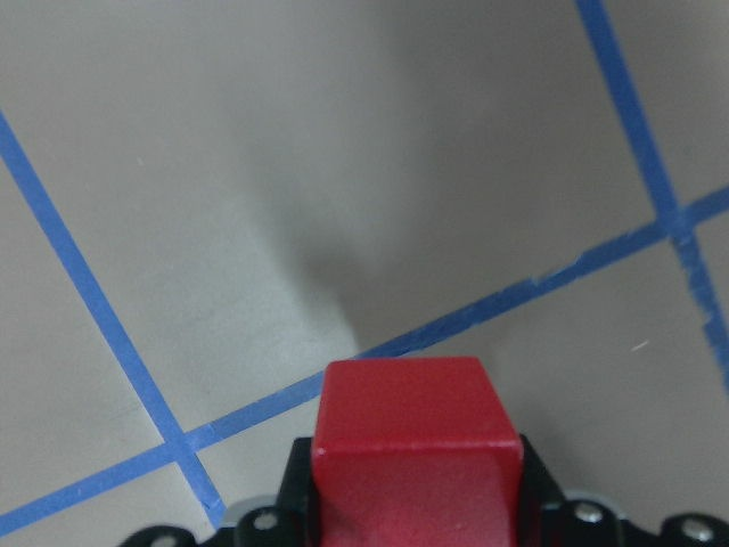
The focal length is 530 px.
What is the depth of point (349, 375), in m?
0.161
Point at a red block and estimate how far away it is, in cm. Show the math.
Location: (416, 450)
Endpoints: (312, 452), (522, 452)
Size in pixels = 522 - 312 = 210 px
Actual size ≈ 5.1 cm
Depth = focal length · actual size / size in pixels = 530 · 5.1 / 210 = 12.9 cm
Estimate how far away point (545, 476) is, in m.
0.128
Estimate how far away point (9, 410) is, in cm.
24.3
